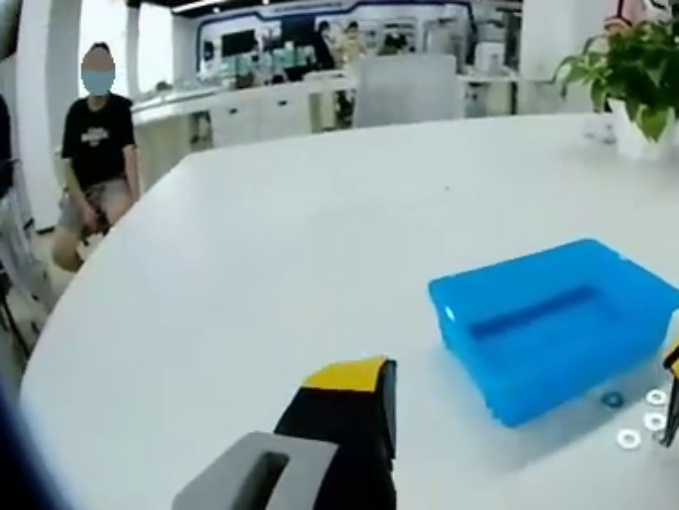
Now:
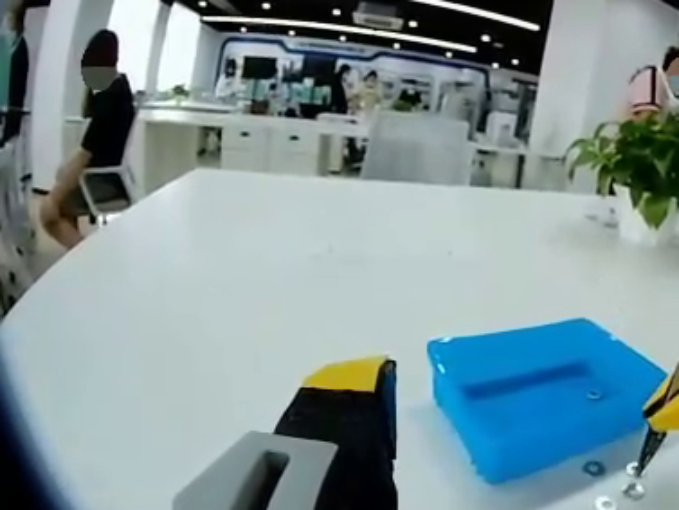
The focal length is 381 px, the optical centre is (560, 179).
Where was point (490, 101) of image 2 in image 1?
[476, 33]
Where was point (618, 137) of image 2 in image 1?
[608, 51]
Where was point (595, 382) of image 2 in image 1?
[606, 306]
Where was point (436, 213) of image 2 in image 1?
[431, 150]
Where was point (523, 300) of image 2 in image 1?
[526, 226]
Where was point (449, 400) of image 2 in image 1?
[458, 343]
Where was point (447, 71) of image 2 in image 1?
[429, 9]
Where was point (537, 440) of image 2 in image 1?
[550, 376]
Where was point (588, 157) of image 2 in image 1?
[579, 73]
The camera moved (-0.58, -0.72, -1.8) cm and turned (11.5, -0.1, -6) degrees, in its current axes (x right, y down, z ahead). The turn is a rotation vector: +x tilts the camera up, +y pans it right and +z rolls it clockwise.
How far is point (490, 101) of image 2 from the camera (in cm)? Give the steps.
Same point in image 1: (476, 33)
Lens distortion: too large to triangulate
Estimated depth ≈ 488.6 cm
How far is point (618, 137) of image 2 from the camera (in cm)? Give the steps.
Same point in image 1: (608, 51)
Lens distortion: small
Without the rotation = (608, 51) rotated by (-11.5, 0.1, 6) degrees = (615, 137)
Parallax in x = 615 - 618 = -3 px, too small to triangulate
Estimated depth ≈ 81.3 cm
